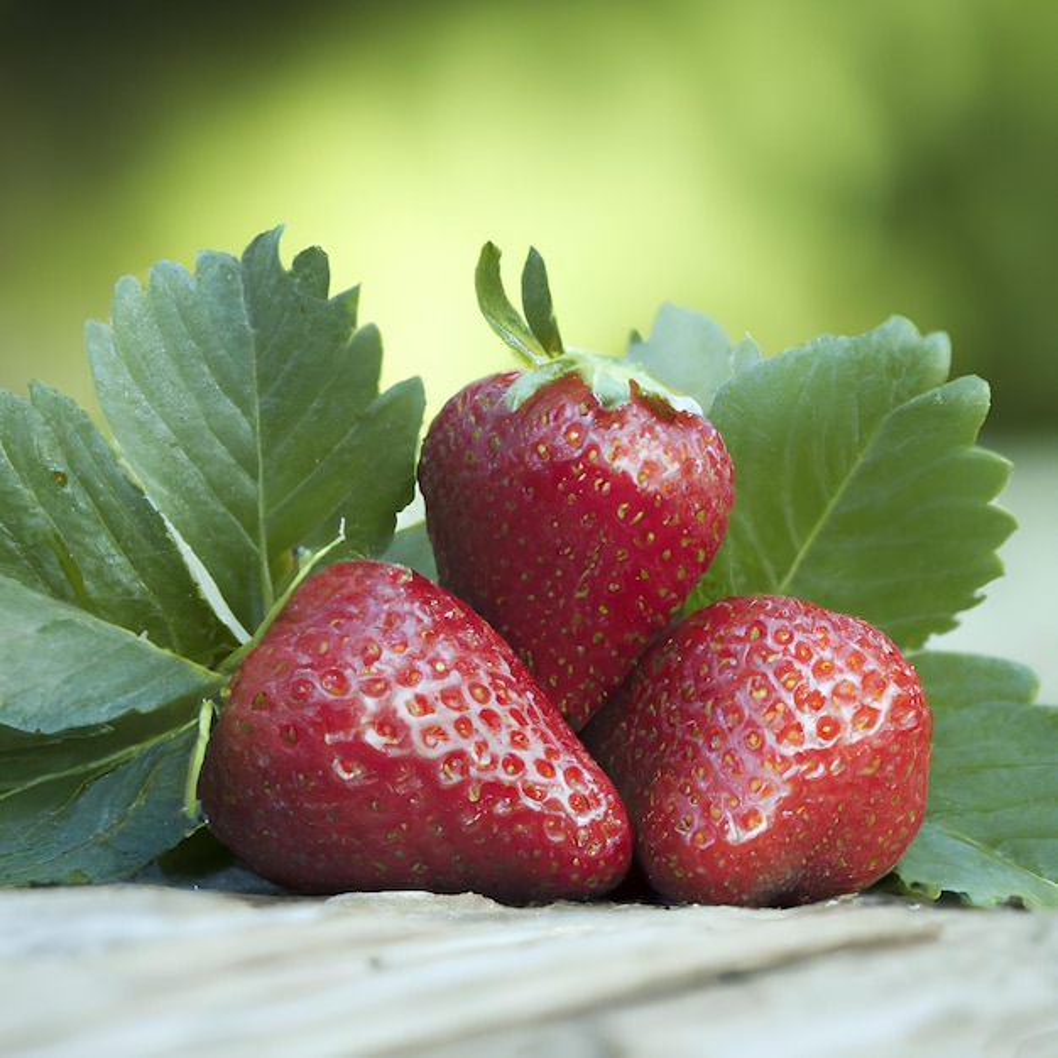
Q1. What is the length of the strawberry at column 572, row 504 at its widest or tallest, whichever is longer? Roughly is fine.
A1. 5 cm

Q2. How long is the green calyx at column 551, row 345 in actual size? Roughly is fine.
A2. 3 cm

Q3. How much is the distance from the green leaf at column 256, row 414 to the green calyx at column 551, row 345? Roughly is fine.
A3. 3 cm

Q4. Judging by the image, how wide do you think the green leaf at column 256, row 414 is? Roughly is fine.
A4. 4 cm

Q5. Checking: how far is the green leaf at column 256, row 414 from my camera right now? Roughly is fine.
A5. 24 cm

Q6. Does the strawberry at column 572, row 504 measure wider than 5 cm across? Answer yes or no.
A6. no

